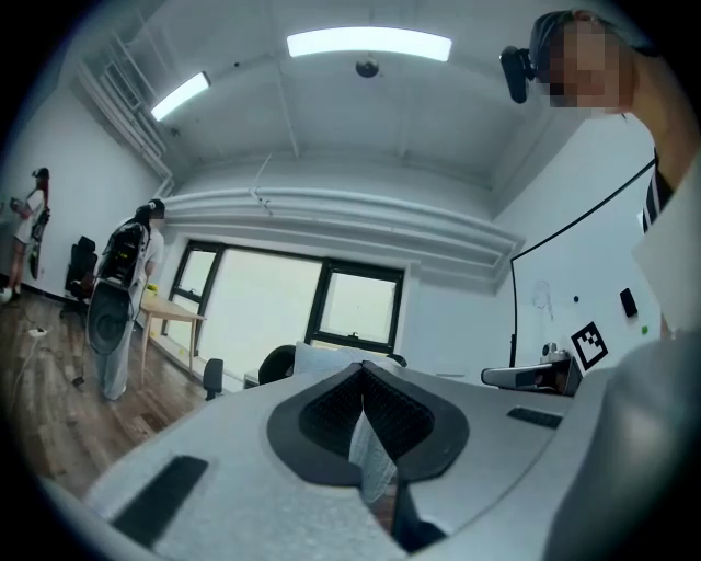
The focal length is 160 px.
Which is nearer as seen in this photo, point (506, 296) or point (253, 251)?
point (506, 296)

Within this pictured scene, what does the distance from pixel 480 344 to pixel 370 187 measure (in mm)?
2031

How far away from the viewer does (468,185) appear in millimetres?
1760

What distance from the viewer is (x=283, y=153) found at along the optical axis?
2005mm

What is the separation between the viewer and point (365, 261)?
1817 millimetres

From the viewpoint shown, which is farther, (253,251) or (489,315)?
(253,251)

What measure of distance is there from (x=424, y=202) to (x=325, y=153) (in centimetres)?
149.3

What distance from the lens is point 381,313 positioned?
1.78 meters

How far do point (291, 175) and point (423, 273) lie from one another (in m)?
1.98

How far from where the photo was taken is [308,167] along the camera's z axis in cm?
188.1

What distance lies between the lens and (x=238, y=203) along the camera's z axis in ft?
4.77

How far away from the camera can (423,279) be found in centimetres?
156.6

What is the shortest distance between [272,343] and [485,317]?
7.708 ft

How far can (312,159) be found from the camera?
1924 millimetres

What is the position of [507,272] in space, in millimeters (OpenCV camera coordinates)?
(1547, -88, 1337)

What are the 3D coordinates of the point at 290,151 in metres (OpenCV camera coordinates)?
(-0.961, -1.924, 2.009)

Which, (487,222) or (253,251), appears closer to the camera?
(487,222)

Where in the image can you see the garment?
(329,355)
